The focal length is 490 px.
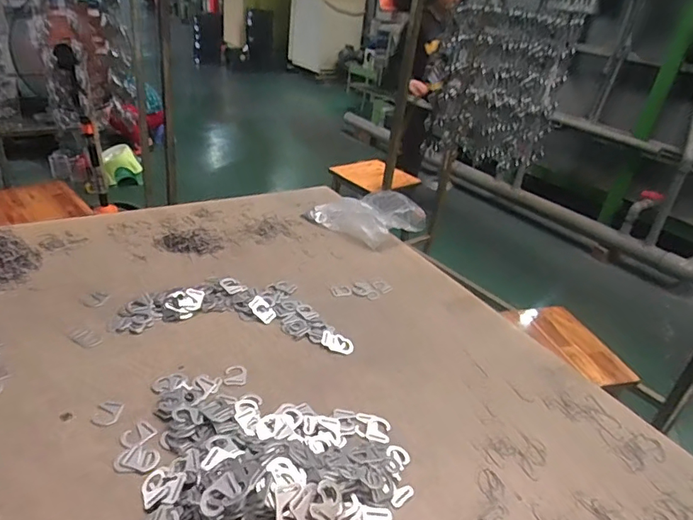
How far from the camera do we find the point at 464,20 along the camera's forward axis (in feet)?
5.610

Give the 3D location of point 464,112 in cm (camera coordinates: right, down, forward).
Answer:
(44.1, -54.9, 182.8)

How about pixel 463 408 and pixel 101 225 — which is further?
pixel 101 225

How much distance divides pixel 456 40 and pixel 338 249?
3.468ft

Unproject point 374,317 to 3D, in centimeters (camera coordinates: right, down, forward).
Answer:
(5.5, 11.5, 97.2)

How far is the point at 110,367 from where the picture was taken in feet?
2.550

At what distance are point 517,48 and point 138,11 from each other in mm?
1342

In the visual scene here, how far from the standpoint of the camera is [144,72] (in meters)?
1.876

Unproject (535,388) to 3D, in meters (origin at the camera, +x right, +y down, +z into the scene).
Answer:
(0.326, 0.221, 0.850)

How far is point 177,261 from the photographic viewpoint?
1.067 metres

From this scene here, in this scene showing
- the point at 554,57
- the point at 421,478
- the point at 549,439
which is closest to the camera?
the point at 421,478

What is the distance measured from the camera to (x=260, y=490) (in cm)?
52.3

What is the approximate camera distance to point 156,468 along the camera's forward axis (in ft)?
2.050

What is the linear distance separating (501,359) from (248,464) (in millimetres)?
520

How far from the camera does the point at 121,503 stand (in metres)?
0.588

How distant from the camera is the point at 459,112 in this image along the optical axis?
185.9 centimetres

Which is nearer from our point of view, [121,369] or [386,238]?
[121,369]

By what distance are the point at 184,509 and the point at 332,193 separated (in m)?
1.012

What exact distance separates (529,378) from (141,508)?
64.0cm

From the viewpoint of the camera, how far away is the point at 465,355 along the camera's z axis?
894mm

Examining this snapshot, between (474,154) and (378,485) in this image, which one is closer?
(378,485)

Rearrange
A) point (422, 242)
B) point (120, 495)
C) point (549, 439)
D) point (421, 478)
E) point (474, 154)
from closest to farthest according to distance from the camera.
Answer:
point (120, 495) → point (421, 478) → point (549, 439) → point (474, 154) → point (422, 242)

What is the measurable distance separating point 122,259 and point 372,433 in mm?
668
